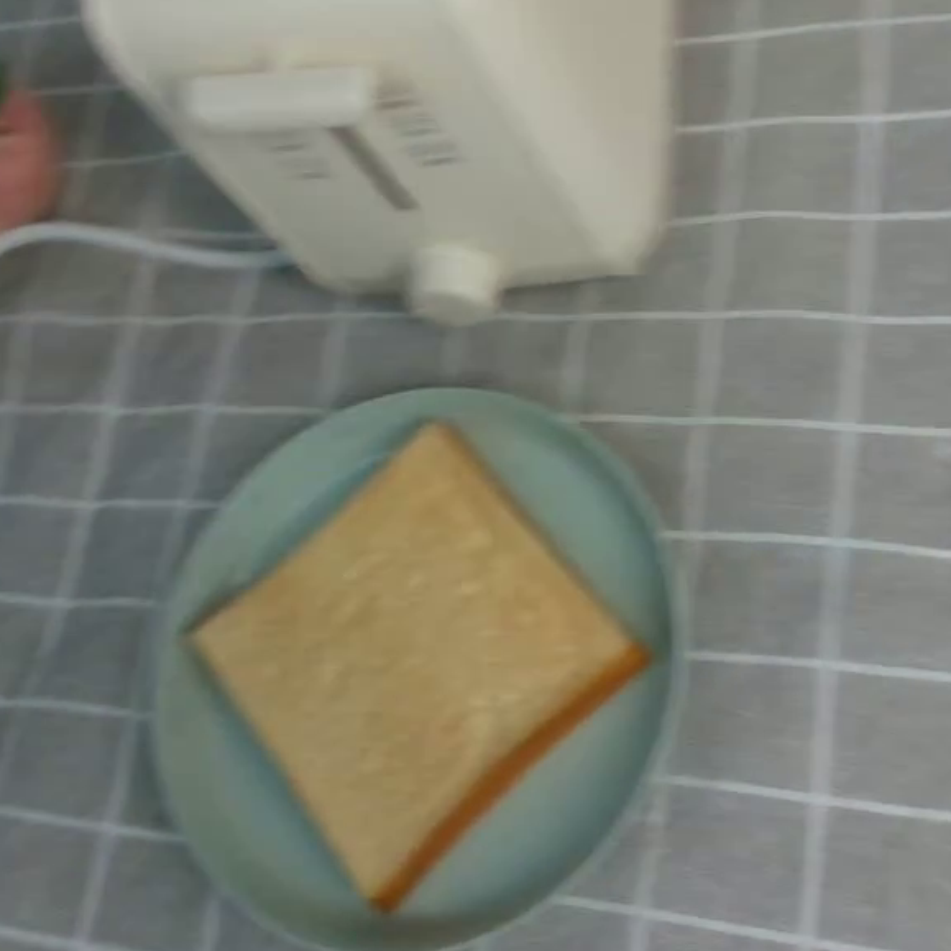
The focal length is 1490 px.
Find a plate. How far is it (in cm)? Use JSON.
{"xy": [546, 830], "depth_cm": 45.7}
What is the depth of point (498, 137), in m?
0.44
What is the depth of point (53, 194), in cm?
61.0
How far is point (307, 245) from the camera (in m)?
0.51
